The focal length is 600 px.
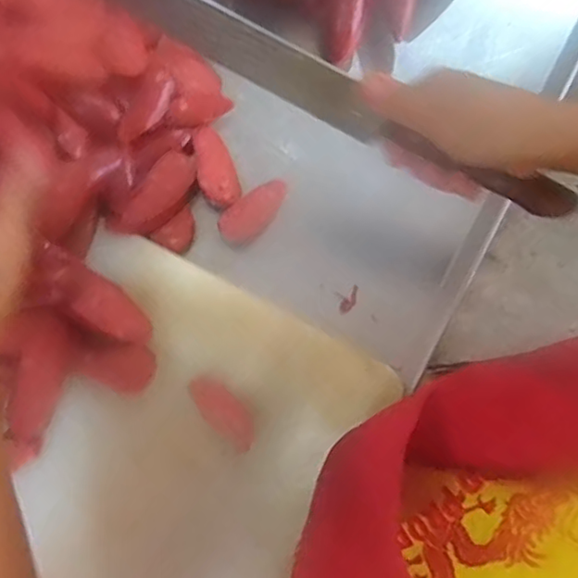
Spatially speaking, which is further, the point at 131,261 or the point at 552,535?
the point at 131,261

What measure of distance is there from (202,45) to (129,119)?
143mm

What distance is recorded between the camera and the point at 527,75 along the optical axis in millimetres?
587

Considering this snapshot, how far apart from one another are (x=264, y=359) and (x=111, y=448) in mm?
130

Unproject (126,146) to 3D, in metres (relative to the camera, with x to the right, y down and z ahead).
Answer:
(-0.137, -0.119, 0.489)

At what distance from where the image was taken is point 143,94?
0.49 meters

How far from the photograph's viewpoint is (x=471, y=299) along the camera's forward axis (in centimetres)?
144.1

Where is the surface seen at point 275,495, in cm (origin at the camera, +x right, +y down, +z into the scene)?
(-1.1, 15.0, 44.6)

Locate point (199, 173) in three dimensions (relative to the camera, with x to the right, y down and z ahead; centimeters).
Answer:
(-7.5, -9.6, 49.3)

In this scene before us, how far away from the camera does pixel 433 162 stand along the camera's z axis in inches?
15.66

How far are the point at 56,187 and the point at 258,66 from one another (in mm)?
189

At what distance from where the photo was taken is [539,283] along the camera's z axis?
58.09 inches

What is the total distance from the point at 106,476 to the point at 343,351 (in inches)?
7.78

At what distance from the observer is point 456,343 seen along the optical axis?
1.43m

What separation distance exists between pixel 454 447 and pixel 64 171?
0.35 m

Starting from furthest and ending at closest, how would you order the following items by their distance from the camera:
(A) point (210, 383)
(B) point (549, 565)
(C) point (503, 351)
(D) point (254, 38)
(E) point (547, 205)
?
(C) point (503, 351) > (A) point (210, 383) > (E) point (547, 205) > (D) point (254, 38) > (B) point (549, 565)

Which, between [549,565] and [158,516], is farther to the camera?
[158,516]

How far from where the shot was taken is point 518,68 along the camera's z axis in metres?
0.58

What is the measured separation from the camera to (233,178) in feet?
1.66

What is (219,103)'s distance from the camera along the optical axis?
520 millimetres

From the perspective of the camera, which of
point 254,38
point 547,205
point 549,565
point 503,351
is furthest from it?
point 503,351

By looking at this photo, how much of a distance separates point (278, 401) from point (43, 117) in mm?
285

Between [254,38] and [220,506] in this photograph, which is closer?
[254,38]
